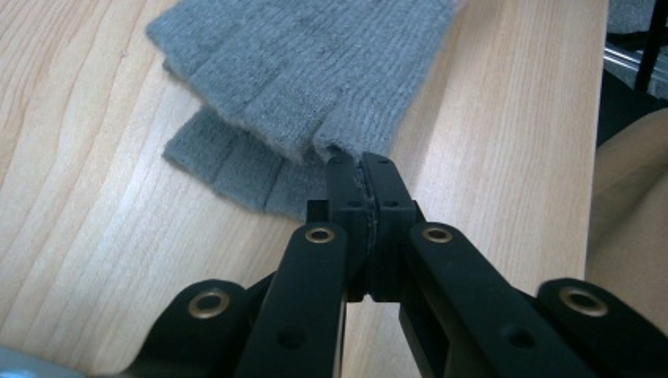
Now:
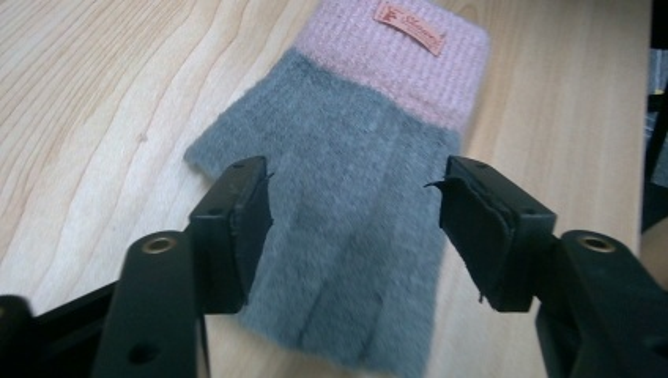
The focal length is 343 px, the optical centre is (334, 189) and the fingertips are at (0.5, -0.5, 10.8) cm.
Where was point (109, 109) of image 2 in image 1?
[90, 30]
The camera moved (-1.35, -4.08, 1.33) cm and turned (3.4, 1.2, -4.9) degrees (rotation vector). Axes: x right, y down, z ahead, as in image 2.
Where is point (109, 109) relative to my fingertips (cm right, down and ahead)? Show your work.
In image 1: (90, 30)
Lens distortion: small
Corrected for the turn = (90, 30) rotated by (-3.4, -1.2, 4.9) degrees = (99, 32)
Disparity in y = 32 - 109 = -77 px
Pixels from centre = 32 - 189 = -157 px
Depth = (focal length * move down - pixels from centre * move ahead) / disparity = (343 * (-4.08) - (-157) * 1.33) / (-77) = (-1399.44 - (-208.81)) / (-77) = -1190.63 / (-77) = 15.5 cm
Right of the camera = (x - centre x) * depth / focal length = (109 - 334) * 15.5 / 343 = -10.2 cm
Down from the camera = (y - centre y) * depth / focal length = (109 - 189) * 15.5 / 343 = -3.6 cm
Offset = (right, down, depth) - fingertips = (-10.2, -3.6, 15.5) - (0.5, -0.5, 10.8) = (-10.7, -3.1, 4.7) cm
Is that point where the fingertips would close? no
